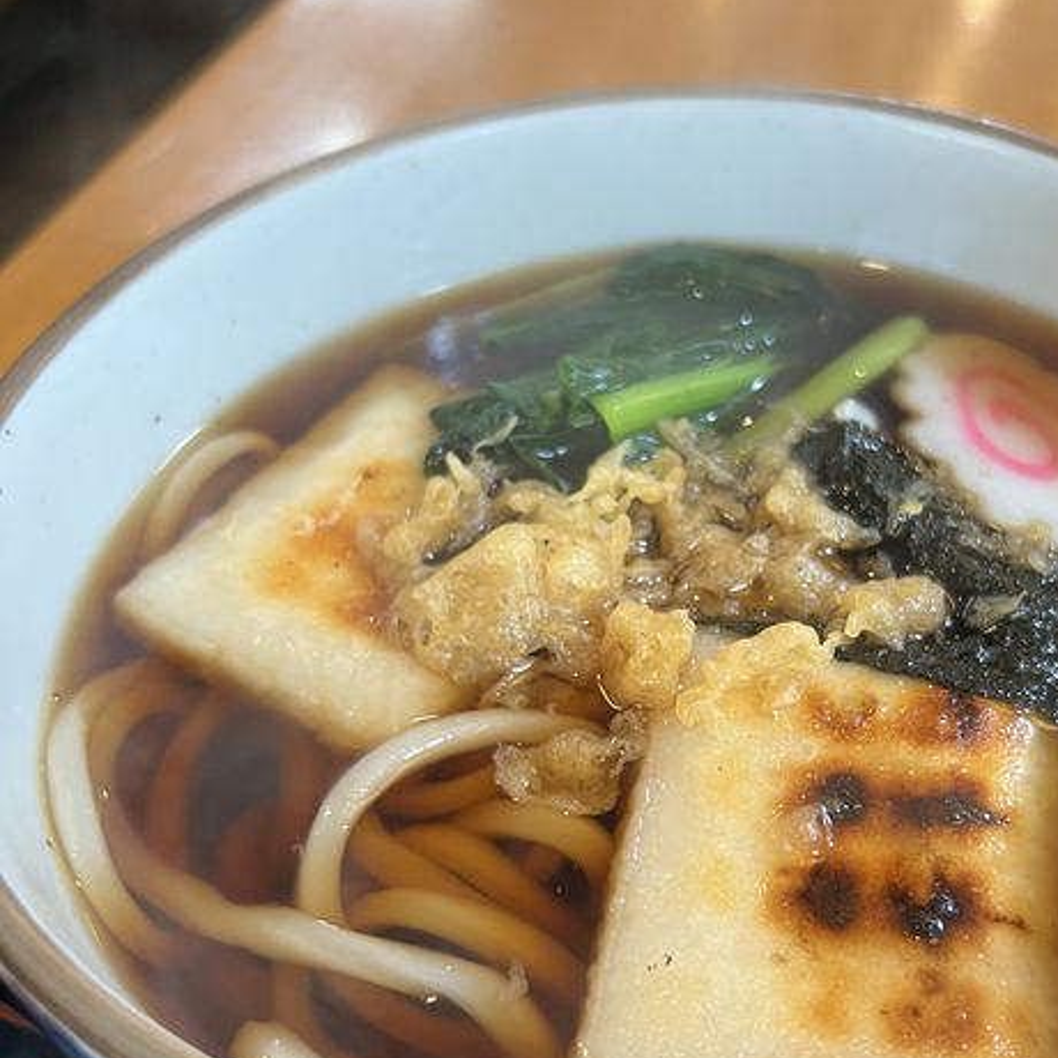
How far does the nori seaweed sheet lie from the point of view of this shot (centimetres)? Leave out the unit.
30.8
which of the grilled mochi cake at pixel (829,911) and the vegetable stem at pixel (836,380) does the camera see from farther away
vegetable stem
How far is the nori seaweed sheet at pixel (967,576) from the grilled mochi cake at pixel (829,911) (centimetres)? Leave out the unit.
6.3
